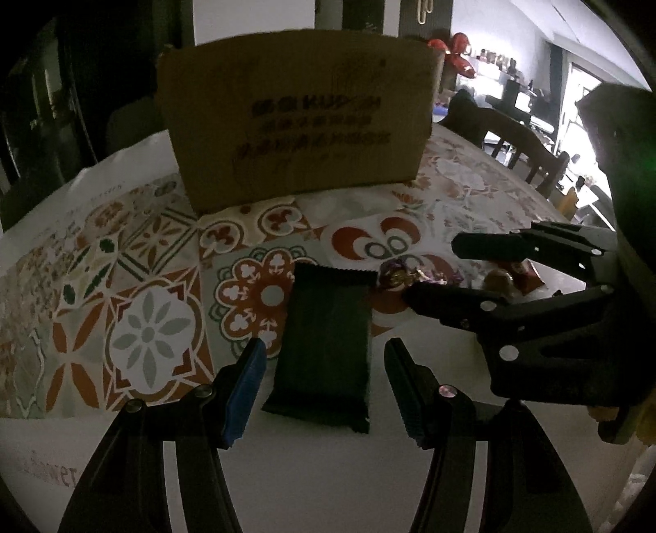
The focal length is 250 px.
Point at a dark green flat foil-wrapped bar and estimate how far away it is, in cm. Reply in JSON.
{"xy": [326, 342], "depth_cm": 12.7}
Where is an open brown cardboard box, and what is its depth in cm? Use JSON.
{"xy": [295, 122], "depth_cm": 16.6}
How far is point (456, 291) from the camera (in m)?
0.101
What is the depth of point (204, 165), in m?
0.170
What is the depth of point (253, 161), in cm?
18.3
